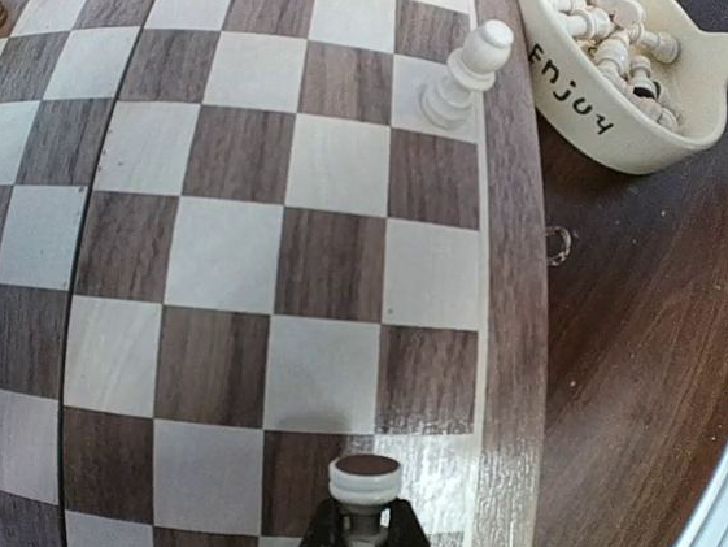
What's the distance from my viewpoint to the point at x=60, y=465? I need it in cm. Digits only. 9.3
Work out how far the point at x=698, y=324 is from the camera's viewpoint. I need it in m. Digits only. 0.177
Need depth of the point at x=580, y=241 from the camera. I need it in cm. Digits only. 16.9
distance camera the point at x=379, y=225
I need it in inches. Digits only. 4.9
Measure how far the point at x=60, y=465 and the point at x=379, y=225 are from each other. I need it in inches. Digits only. 4.5
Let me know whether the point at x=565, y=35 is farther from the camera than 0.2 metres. no
